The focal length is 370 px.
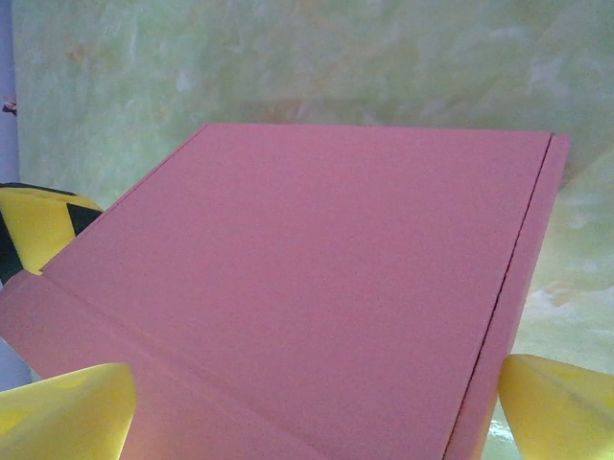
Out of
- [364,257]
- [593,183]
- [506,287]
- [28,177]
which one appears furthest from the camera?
[28,177]

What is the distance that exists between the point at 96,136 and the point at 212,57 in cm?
21.5

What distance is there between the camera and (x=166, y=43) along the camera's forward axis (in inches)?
12.57

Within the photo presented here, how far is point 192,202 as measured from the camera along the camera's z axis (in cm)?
17.3

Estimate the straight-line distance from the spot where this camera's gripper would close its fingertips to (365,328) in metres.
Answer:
0.019

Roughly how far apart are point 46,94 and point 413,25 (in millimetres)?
536

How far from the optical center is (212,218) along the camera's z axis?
0.159m

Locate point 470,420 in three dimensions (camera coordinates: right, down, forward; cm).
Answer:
(3.5, 4.2, 8.1)

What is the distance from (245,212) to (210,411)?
0.262 feet

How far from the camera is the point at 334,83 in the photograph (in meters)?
0.213

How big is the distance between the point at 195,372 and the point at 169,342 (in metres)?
0.017

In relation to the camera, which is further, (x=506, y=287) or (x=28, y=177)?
(x=28, y=177)

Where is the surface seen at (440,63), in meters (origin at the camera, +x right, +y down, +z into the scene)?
(0.062, -0.079, 0.175)

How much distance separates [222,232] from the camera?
0.494 feet

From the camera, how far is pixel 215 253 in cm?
14.3

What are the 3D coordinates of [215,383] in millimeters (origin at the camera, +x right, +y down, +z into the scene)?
(-26, 43, 103)

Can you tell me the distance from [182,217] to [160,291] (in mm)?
42

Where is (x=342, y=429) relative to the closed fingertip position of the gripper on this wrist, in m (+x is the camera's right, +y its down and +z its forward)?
(0.006, 0.010, -0.007)

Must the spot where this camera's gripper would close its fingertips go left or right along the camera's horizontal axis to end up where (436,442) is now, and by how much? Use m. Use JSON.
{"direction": "right", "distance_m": 0.026}

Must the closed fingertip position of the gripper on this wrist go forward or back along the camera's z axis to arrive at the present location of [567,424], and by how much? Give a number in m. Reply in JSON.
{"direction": "back", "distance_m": 0.023}

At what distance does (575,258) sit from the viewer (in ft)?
0.480

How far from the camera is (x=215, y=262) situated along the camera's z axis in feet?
0.456

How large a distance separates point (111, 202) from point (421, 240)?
1.236ft

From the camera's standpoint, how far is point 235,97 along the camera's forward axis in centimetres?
26.7

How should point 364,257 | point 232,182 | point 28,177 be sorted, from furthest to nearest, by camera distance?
point 28,177, point 232,182, point 364,257

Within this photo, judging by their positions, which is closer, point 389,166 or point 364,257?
point 364,257

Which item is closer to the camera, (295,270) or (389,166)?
(295,270)
